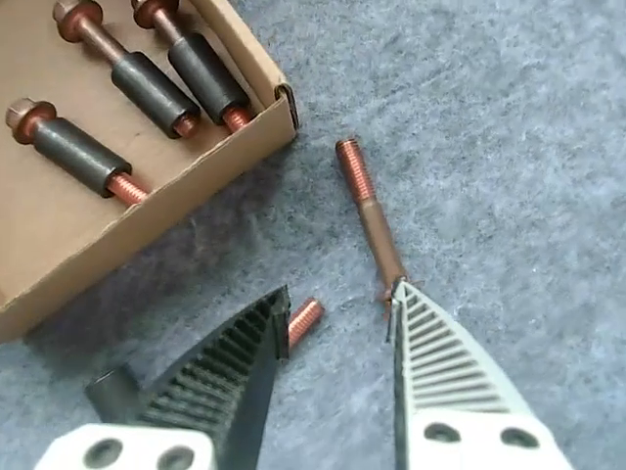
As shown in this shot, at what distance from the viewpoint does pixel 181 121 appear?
183mm

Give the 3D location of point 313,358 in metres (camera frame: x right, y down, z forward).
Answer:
(0.000, 0.052, 0.187)

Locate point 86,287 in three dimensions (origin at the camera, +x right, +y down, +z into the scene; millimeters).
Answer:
(-97, 22, 190)

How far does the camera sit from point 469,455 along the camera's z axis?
70 millimetres

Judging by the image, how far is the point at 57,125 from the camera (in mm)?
181

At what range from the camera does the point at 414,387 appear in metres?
0.089

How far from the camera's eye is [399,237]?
0.188 metres

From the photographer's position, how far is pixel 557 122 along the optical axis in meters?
0.188

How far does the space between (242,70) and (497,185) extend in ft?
0.387

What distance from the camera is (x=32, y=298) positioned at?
154 millimetres

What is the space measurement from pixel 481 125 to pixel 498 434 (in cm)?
14.6

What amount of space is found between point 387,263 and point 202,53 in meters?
0.115

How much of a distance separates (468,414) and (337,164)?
5.12 inches

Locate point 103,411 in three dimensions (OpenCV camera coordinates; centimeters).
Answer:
(-8.3, 6.9, 17.5)

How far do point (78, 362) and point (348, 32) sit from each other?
7.28 inches

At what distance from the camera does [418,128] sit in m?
0.191

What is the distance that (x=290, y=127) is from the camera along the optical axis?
6.96 inches

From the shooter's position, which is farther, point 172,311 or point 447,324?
point 172,311

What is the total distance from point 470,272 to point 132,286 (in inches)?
5.70

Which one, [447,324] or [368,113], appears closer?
[447,324]
